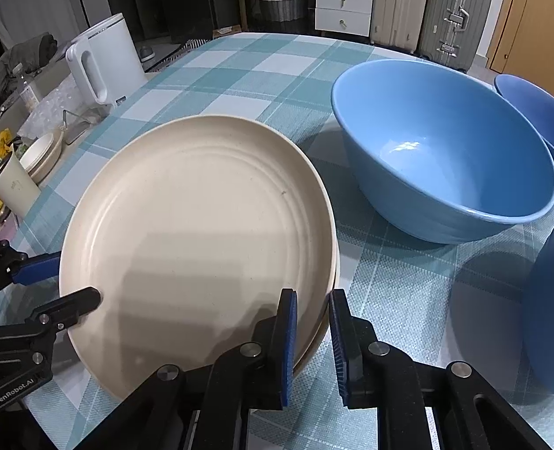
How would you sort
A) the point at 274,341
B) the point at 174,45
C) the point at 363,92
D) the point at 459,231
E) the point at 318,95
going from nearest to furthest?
the point at 274,341 → the point at 459,231 → the point at 363,92 → the point at 318,95 → the point at 174,45

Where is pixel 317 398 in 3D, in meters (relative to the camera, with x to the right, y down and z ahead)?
(0.024, 0.120, 0.158)

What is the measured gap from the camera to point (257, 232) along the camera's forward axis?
0.165 metres

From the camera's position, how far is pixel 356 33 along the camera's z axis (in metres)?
1.482

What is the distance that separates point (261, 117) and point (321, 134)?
3.35 inches

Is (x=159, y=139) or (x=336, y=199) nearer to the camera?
(x=159, y=139)

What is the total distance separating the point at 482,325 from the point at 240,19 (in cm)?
250.8

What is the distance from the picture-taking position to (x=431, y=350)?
162 mm

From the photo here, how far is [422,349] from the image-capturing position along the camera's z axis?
6.46 inches

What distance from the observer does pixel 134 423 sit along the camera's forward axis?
47 millimetres

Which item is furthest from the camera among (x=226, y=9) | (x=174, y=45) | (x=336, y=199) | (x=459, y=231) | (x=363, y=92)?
(x=174, y=45)

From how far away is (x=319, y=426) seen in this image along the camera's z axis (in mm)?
147

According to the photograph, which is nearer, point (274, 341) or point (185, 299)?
point (274, 341)

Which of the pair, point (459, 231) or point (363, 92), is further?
point (363, 92)

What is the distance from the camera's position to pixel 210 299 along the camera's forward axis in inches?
6.06

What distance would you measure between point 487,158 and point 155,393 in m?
0.299

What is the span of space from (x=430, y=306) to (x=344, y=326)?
14.2 centimetres

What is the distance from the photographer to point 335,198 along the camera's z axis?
0.244 meters

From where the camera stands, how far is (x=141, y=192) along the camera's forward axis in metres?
0.177

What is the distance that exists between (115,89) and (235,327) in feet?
2.246

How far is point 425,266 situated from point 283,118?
238mm

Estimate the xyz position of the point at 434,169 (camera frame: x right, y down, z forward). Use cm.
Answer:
(16.3, -6.0, 24.4)

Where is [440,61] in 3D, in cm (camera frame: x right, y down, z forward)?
(105.3, -112.2, 131.5)
